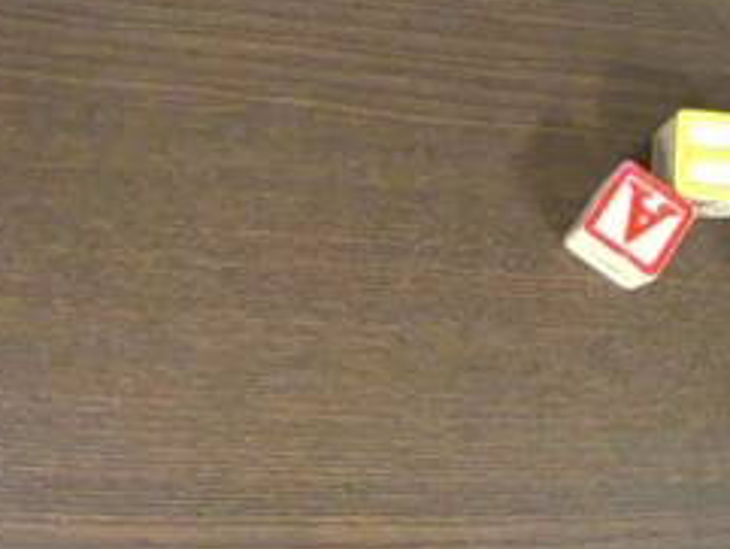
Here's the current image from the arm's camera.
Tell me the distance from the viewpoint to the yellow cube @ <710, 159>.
~12.8 inches

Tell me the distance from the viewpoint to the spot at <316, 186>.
~14.0 inches

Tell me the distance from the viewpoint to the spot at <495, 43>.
~14.3 inches

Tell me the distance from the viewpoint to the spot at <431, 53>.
~14.3 inches

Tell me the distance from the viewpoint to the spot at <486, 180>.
~14.0 inches

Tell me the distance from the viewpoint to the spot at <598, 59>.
~14.2 inches

